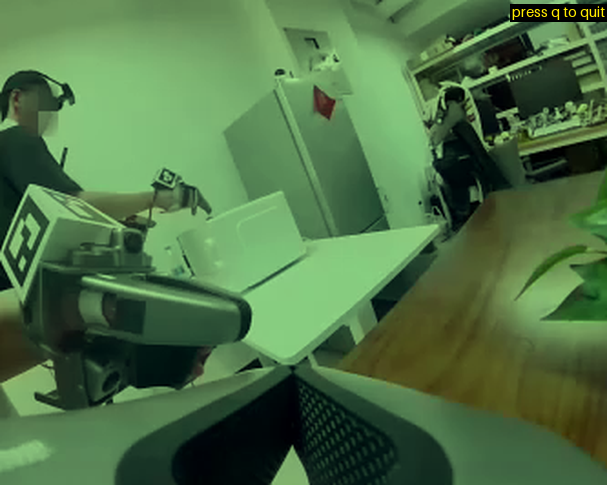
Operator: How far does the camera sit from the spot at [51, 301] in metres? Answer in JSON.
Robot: {"estimate_m": 0.13}
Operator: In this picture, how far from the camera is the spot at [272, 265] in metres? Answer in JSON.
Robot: {"estimate_m": 0.89}
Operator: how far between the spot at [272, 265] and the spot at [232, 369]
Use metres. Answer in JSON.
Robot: {"estimate_m": 0.99}
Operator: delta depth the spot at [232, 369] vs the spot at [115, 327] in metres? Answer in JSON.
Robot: {"estimate_m": 1.40}
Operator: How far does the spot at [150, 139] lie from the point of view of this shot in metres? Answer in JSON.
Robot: {"estimate_m": 1.34}
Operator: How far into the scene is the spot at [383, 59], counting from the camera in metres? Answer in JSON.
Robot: {"estimate_m": 2.61}
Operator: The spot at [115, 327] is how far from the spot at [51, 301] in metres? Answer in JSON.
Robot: {"estimate_m": 0.05}
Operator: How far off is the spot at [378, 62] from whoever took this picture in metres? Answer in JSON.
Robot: {"estimate_m": 2.53}
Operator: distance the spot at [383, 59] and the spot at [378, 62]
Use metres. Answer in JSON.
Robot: {"estimate_m": 0.16}
